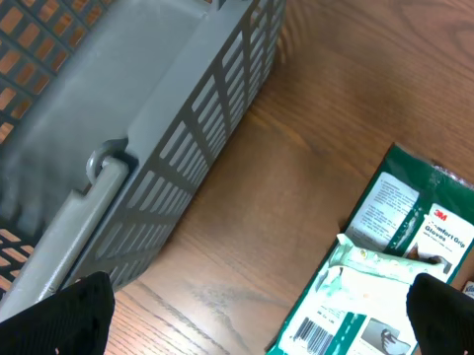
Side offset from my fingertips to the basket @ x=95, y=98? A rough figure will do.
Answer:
left by 21 centimetres
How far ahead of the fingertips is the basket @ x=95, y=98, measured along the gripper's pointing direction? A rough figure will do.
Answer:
34 centimetres
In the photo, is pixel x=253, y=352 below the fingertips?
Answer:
yes
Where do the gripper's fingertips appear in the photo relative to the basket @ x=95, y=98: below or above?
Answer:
below
